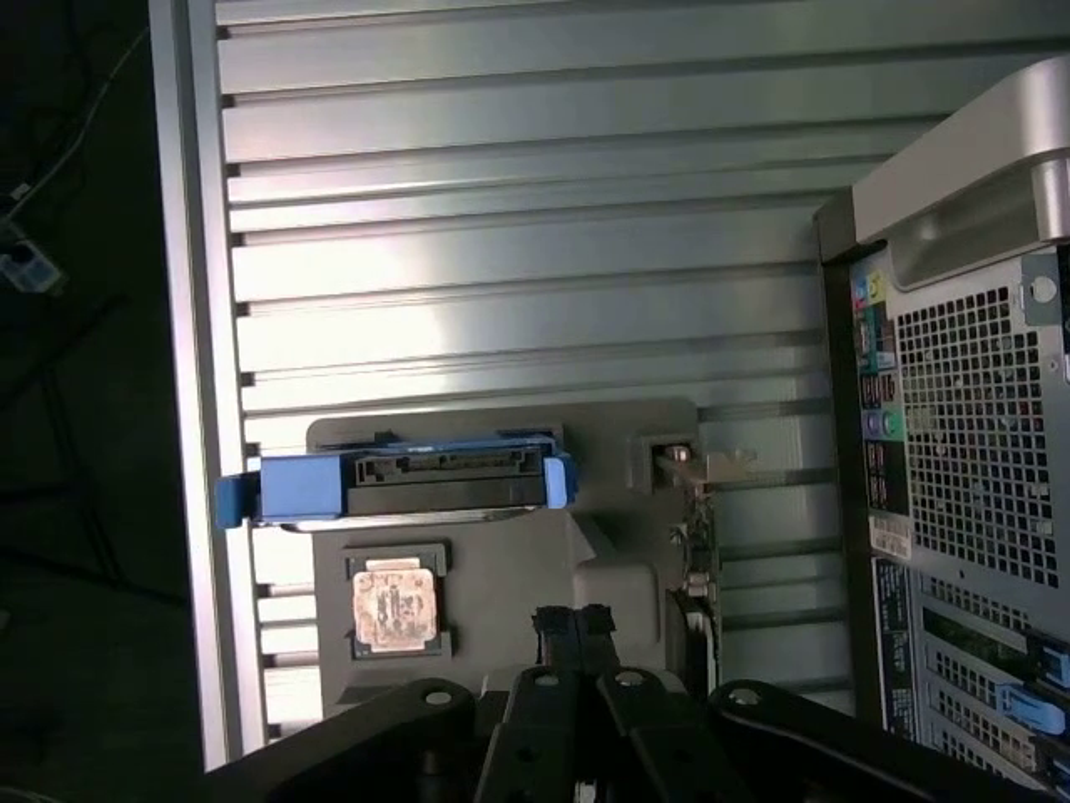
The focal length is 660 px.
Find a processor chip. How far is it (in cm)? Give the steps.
Location: (395, 611)
Opposite edges: (392, 559), (397, 650)
Span in pixels = √((397 − 392)² + (650 − 559)²) = 91 px
True span ≈ 4.8 cm
Distance = focal length × true span ÷ span in pixels = 660 × 4.8 ÷ 91 = 34.8 cm
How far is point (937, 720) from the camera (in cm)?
33.4
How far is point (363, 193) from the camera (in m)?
0.37
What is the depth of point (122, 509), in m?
1.19
